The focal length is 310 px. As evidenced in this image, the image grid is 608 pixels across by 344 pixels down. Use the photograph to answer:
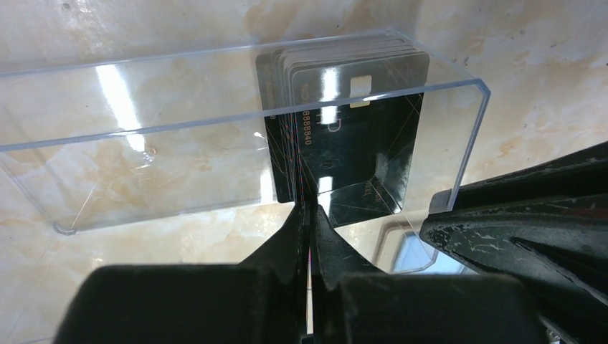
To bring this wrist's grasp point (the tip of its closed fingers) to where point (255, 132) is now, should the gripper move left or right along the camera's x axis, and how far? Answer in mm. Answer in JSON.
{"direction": "left", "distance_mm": 27}

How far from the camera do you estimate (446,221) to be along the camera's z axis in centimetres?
11.8

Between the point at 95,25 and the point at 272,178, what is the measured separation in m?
0.105

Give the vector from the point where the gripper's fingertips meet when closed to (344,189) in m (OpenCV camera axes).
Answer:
(0.017, -0.011, 0.003)

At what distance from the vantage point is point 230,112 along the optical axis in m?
0.149

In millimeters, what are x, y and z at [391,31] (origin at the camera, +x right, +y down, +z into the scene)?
(37, -63, 137)

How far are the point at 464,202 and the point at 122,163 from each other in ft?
0.526

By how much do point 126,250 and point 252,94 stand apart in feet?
0.436

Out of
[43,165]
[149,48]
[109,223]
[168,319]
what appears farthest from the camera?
[109,223]

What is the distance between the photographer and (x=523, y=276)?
4.32 inches

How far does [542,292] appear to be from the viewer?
0.355 ft

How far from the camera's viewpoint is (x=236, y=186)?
0.581ft

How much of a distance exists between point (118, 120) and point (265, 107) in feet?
0.224

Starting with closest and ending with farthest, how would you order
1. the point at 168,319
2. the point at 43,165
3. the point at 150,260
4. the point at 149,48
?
the point at 168,319, the point at 149,48, the point at 43,165, the point at 150,260

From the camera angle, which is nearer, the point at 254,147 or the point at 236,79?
the point at 236,79

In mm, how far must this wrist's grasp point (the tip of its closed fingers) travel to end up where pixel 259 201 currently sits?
48

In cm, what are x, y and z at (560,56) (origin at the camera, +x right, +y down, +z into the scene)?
(13.1, -6.0, 15.9)

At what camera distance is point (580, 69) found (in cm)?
16.7

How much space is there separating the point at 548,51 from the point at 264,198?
17.1 centimetres

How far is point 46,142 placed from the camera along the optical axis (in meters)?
0.140

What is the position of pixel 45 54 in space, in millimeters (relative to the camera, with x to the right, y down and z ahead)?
(-104, -46, 120)

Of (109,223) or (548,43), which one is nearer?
(548,43)

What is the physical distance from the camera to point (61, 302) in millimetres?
216

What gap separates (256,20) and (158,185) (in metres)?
0.101

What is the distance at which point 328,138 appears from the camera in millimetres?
132

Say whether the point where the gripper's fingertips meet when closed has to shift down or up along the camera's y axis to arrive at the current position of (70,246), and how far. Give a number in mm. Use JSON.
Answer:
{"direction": "down", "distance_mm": 25}

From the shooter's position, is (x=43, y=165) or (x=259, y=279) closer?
(x=259, y=279)
